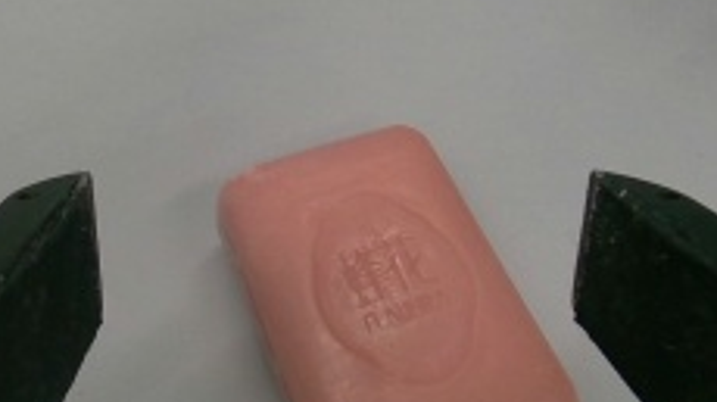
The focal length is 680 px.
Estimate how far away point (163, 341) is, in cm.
15.8
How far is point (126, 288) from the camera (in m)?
0.165
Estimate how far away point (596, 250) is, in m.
0.094
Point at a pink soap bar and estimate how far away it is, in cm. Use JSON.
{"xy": [425, 384], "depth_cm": 12.7}
